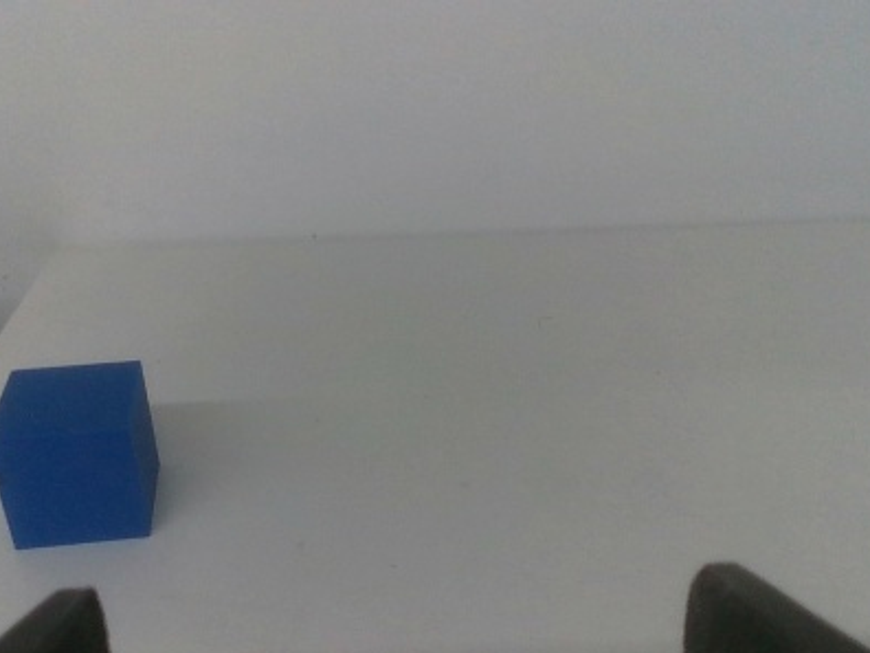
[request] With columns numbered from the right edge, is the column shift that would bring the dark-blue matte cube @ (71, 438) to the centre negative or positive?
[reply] negative
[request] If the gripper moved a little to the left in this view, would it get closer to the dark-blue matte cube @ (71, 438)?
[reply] yes
